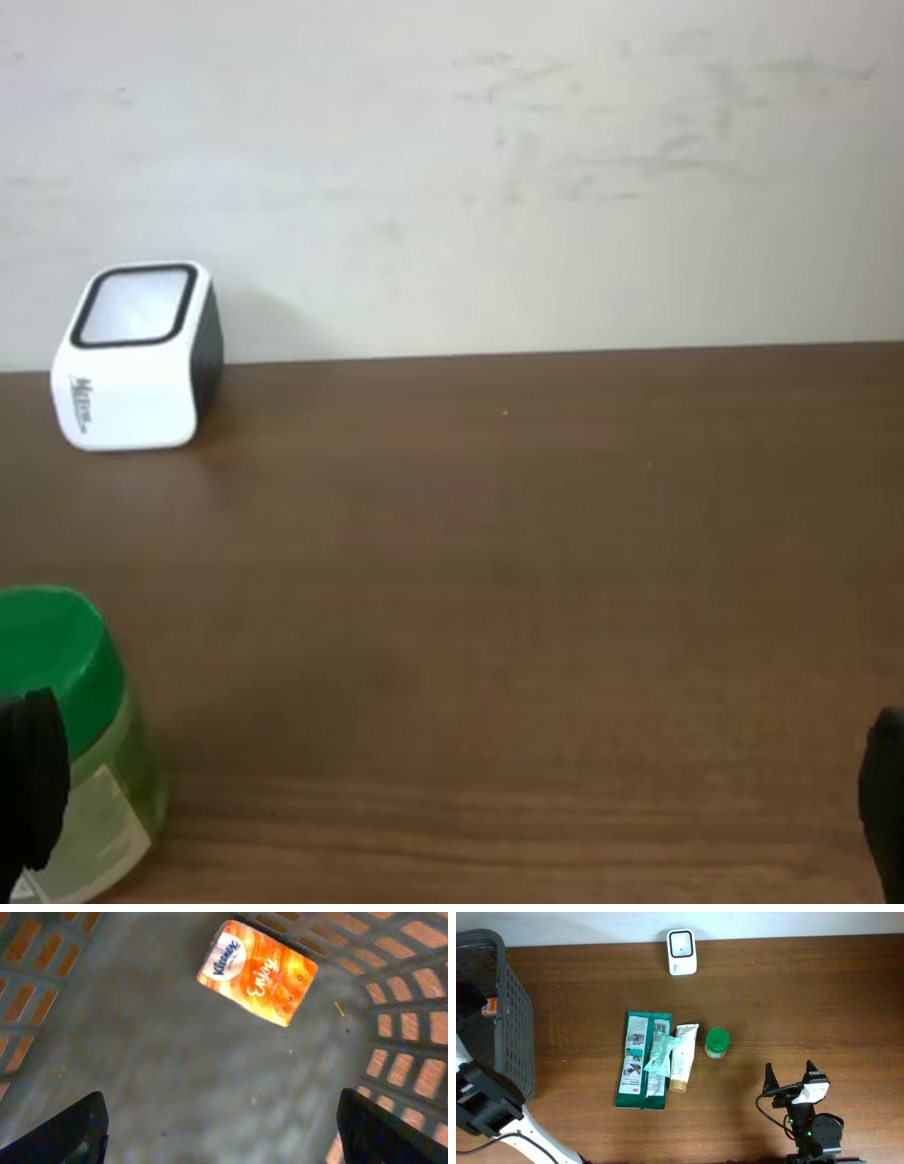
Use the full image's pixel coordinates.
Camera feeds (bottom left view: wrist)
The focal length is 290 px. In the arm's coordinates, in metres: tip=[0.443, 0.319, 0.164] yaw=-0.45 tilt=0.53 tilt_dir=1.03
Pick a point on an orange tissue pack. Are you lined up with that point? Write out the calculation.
Orange tissue pack: pixel (256, 972)
Going straight down, the gripper lands at: (213, 1053)
Offset right in the image ≈ 0.038 m
Offset up in the image ≈ 0.074 m
Image right, in the arm's axes = (cos(yaw), sin(yaw)) = (cos(-0.45), sin(-0.45)) = (0.900, -0.435)
Image up, in the arm's axes = (-sin(yaw), cos(yaw)) = (0.435, 0.900)
Move = offset right · image right + offset up · image up = 0.038 · (0.900, -0.435) + 0.074 · (0.435, 0.900) = (0.066, 0.050) m
Target = tip + move = (0.443, 0.319) + (0.066, 0.050) = (0.509, 0.369) m
Distance to move = √(0.066² + 0.050²) = 0.083 m
Lined up (within 0.02 m)? 0.083 ≥ 0.02, so no
